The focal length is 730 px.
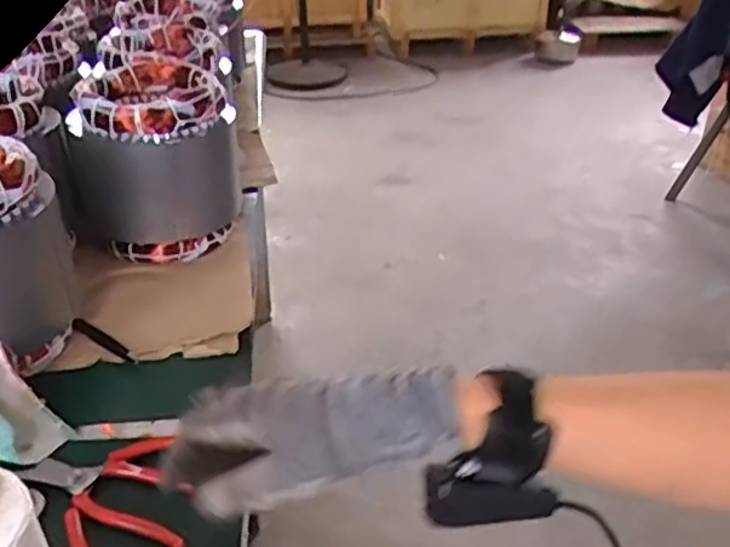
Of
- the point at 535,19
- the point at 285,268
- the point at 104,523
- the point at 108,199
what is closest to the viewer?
the point at 104,523

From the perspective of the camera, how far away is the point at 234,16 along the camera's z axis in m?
1.094

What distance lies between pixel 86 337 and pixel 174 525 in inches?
8.63

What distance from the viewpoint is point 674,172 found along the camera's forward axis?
8.846 ft

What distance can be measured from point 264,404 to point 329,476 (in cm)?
4.9

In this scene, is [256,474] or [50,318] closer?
[256,474]

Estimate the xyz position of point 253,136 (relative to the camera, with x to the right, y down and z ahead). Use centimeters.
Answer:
(-15.7, -19.3, 102.2)

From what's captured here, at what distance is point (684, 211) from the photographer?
2.358 m

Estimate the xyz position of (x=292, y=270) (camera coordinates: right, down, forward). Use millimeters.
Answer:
(-209, -9, 2089)

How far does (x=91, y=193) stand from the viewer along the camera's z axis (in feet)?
2.267

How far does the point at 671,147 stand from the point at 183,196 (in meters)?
2.242

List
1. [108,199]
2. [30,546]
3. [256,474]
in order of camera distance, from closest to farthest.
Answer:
1. [30,546]
2. [256,474]
3. [108,199]

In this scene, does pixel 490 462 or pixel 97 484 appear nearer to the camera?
pixel 490 462

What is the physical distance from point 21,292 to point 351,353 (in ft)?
4.140

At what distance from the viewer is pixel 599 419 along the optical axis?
360 millimetres

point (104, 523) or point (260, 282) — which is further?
point (260, 282)

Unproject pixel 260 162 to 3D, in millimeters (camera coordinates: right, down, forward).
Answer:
(-143, -152, 1000)

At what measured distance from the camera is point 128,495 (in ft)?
1.561

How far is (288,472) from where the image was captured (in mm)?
364

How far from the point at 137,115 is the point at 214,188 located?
0.356ft

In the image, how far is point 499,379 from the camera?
0.366 m

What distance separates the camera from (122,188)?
67.2cm

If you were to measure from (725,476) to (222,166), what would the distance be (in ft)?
1.699
